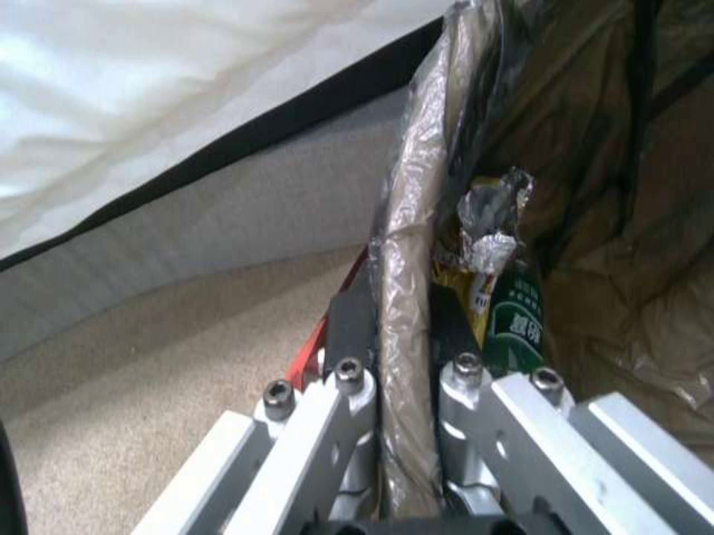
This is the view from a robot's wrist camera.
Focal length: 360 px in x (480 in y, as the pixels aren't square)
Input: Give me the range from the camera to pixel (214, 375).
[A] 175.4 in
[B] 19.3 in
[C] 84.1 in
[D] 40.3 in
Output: B
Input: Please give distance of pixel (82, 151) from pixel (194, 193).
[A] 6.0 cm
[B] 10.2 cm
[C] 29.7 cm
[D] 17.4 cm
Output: D
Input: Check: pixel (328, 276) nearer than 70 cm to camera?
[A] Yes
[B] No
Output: A
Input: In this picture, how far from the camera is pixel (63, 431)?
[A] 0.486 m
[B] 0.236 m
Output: A
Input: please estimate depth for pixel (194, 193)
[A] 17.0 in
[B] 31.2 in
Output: A
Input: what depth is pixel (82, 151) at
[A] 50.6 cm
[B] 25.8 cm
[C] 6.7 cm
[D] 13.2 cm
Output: B
